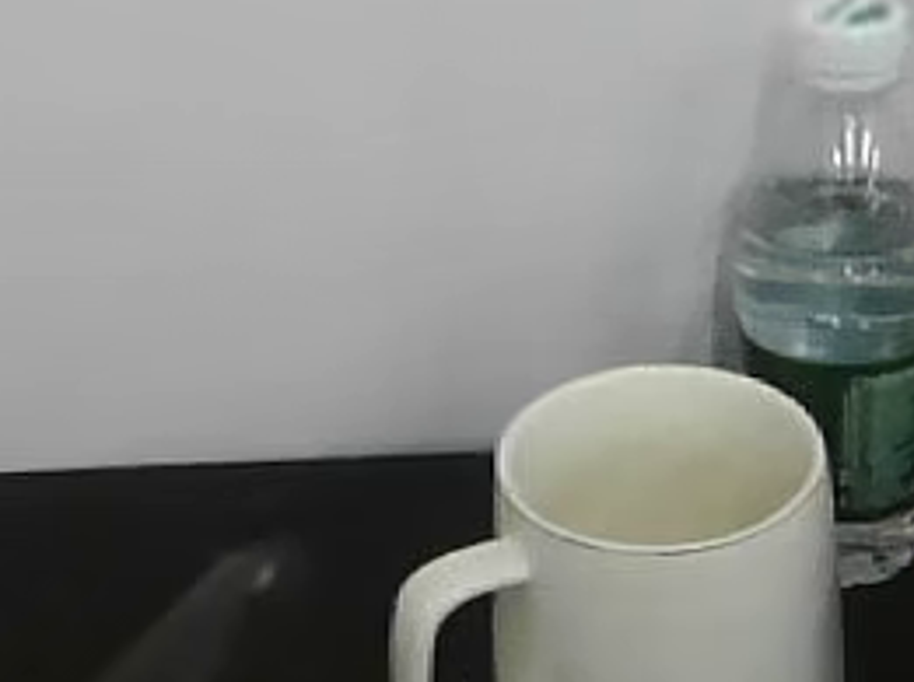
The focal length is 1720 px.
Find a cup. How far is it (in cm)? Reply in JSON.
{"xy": [653, 568], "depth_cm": 37.6}
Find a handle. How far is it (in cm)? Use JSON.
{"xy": [485, 568], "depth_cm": 39.9}
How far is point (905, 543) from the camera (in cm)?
49.7
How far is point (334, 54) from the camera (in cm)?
52.2
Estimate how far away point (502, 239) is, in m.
0.544
